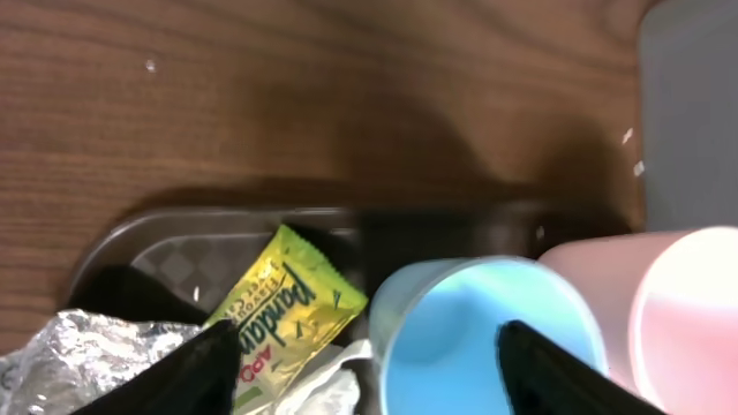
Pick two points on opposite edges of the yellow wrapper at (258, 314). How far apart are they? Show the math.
True size ≈ 5.0 cm
Edges: (231, 289), (307, 362)
Size in pixels = √((307 - 231)² + (362 - 289)²) = 105 px
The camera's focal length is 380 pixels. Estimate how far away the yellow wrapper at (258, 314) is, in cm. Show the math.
Distance = focal length × true size / size in pixels = 380 × 5.0 / 105 = 18.1 cm
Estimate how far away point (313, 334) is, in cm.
16.6
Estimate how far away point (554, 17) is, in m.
0.222
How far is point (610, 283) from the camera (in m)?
0.141
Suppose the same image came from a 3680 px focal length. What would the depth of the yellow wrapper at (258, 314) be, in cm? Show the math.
Distance = focal length × true size / size in pixels = 3680 × 5.0 / 105 = 175.2 cm
